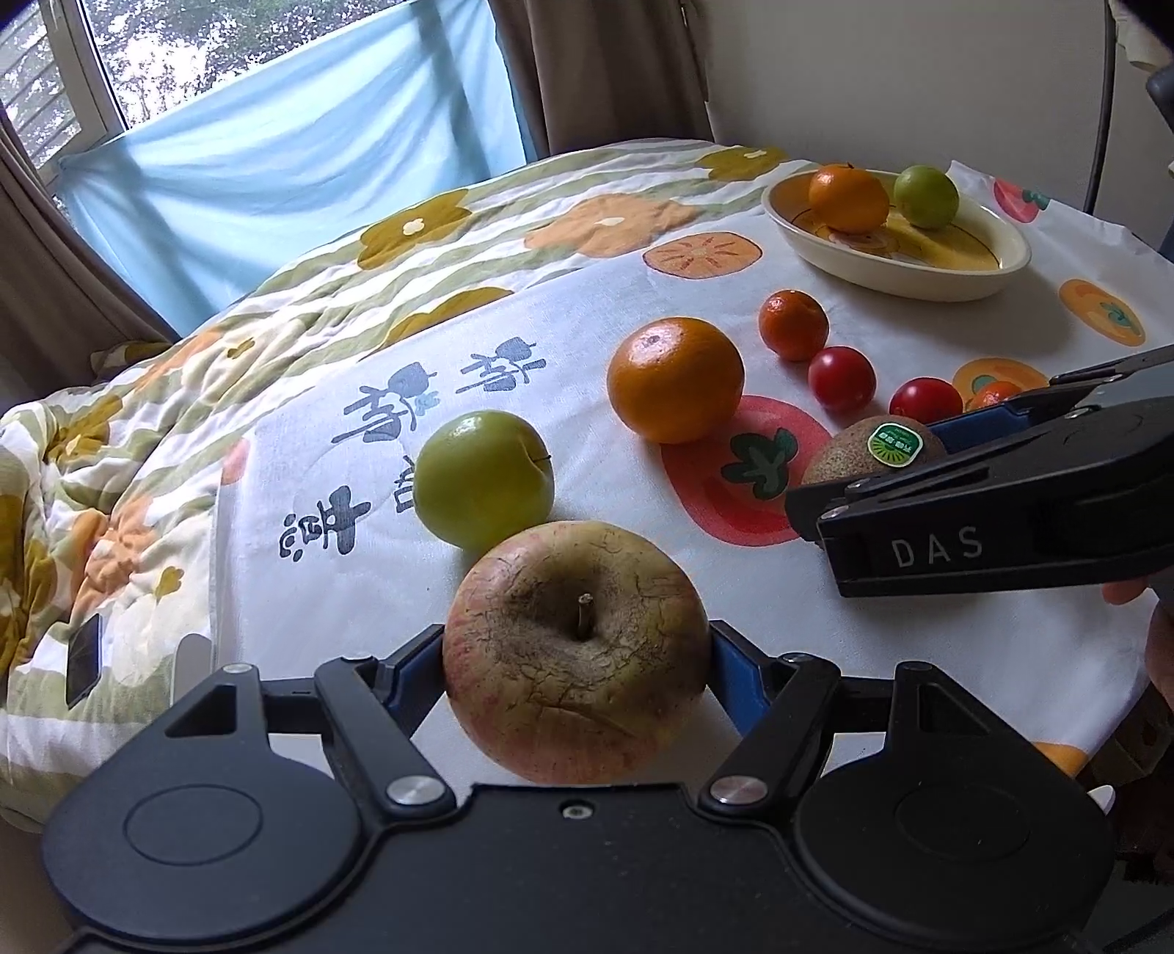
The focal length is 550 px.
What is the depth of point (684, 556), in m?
0.201
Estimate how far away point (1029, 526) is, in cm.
7.3
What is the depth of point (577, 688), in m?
0.113
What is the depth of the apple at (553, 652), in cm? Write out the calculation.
Physical size ~ 6.3 cm
Endpoints: (442, 652), (709, 652)
Size in the image = 709 - 442 = 267 px
Depth = focal length * physical size / size in the image = 550 * 6.3 / 267 = 13.0 cm
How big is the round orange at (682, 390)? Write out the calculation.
Physical size ~ 5.3 cm
Endpoints: (641, 328), (710, 432)
Size in the image = sqrt((710 - 641)**2 + (432 - 328)**2) = 125 px
